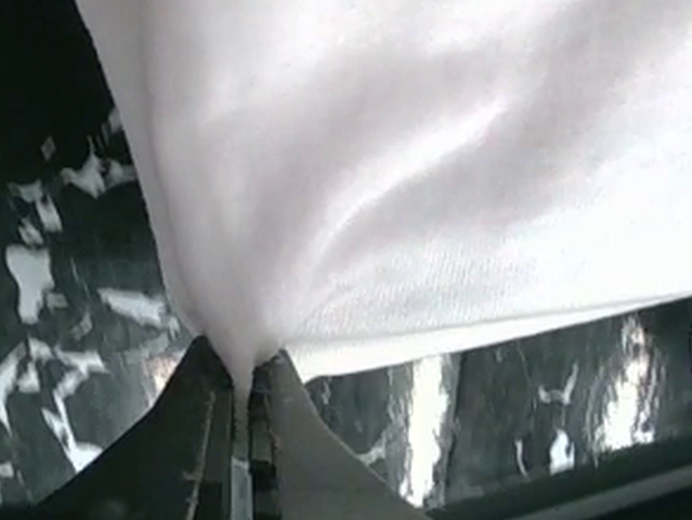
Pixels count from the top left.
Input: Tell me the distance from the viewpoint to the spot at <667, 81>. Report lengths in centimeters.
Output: About 14.3 cm from the camera.
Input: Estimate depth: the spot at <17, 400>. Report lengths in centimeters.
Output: The spot at <17, 400> sits about 16.5 cm away.
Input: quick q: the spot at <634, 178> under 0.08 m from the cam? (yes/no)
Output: No.
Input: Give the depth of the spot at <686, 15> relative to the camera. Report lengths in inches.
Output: 5.5 in, roughly.
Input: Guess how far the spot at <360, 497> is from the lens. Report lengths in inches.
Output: The spot at <360, 497> sits about 3.4 in away.
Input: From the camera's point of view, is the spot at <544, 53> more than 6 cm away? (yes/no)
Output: Yes.
